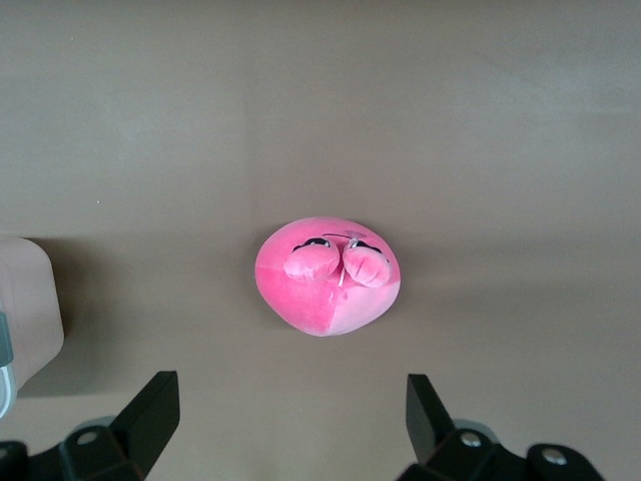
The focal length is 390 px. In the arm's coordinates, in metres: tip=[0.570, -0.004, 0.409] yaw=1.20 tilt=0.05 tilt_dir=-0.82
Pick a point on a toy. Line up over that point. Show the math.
Toy: at (328, 276)
Spot straight below the gripper: (314, 267)
Offset right in the image: about 0.013 m
Offset up in the image: about -0.019 m
Image right, in the arm's axes = (cos(yaw), sin(yaw)) = (cos(1.20), sin(1.20)) = (0.362, 0.932)
Image up, in the arm's axes = (-sin(yaw), cos(yaw)) = (-0.932, 0.362)
Move = offset right * image right + offset up * image up = 0.013 * (0.362, 0.932) + (-0.019) * (-0.932, 0.362) = (0.022, 0.005) m
New position = tip + move = (0.570, -0.004) + (0.022, 0.005) = (0.592, 0.001) m
Distance to move = sqrt(0.022^2 + 0.005^2) = 0.023 m
Lined up to begin with (within 0.02 m)? 0.023 >= 0.02, so no
